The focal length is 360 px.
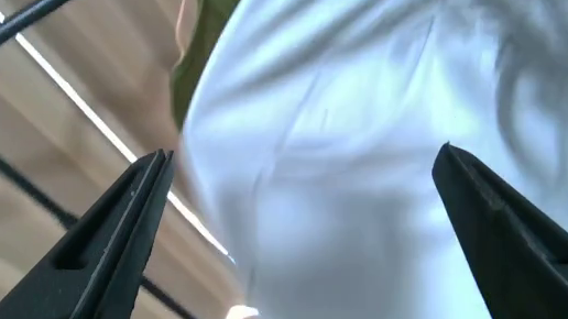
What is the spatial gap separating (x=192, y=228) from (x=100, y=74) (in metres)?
0.47

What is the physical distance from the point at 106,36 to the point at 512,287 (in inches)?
32.44

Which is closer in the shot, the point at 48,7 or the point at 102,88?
the point at 48,7

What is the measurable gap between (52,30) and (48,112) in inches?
6.84

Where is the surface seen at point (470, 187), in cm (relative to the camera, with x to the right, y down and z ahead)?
(7.0, 1.1, 13.6)

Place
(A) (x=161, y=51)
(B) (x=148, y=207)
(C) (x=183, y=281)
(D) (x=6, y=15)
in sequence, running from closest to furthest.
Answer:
(B) (x=148, y=207), (D) (x=6, y=15), (A) (x=161, y=51), (C) (x=183, y=281)

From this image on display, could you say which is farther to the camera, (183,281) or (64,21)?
(183,281)

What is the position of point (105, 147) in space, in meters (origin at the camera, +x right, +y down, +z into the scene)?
(-0.411, -0.027, 0.815)

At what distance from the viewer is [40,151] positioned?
0.79m

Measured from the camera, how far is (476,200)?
13.2cm

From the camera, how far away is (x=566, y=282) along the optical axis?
0.09m

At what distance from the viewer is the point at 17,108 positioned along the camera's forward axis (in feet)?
2.46

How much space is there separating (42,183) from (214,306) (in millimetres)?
723

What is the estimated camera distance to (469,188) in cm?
13.6

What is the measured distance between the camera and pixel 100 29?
73.0cm

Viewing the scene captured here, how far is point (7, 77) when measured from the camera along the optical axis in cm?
70.3

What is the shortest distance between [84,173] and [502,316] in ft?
3.11

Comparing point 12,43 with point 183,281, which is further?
point 183,281

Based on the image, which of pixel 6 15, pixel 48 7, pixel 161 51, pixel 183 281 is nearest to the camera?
pixel 48 7

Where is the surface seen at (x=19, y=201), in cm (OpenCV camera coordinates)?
(-61.9, 9.9, 81.4)

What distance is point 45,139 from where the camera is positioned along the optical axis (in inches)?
31.46

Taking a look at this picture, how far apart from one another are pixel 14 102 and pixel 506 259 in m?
0.91

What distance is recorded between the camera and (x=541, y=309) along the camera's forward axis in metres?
0.10
